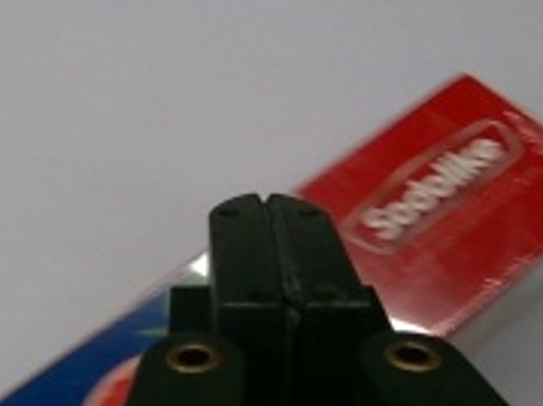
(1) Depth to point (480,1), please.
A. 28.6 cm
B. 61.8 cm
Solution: A
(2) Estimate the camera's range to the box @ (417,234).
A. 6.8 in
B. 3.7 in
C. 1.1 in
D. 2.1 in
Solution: A
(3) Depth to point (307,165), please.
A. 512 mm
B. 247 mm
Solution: B
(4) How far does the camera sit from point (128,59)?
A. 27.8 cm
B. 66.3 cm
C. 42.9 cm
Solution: A
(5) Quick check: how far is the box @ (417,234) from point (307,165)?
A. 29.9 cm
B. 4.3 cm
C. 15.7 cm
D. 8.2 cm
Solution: D
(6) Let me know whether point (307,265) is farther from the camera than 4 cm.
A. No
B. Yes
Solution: B
